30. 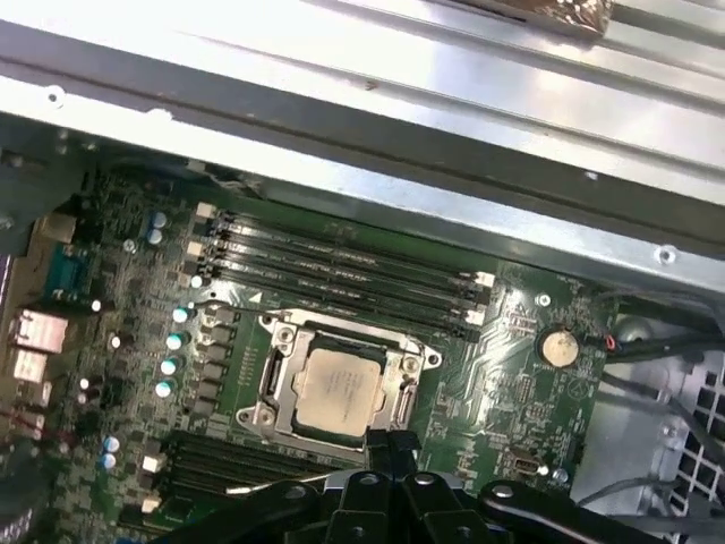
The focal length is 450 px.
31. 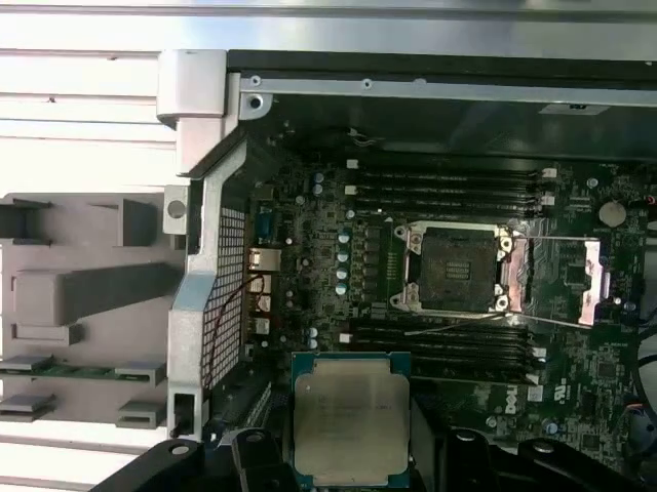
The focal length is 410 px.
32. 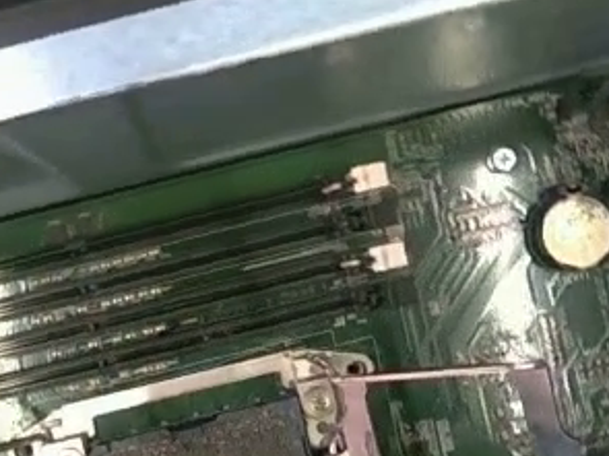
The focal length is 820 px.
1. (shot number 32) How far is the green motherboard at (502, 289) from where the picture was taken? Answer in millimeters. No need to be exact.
234 mm
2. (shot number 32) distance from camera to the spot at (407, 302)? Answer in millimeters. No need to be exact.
229 mm
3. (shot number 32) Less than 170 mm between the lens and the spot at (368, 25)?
Yes
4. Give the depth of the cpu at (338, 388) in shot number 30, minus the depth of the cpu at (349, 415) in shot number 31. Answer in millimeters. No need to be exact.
92 mm
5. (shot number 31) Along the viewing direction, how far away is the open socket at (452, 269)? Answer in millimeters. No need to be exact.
324 mm
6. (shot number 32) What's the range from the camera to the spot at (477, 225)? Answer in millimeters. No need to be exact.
234 mm
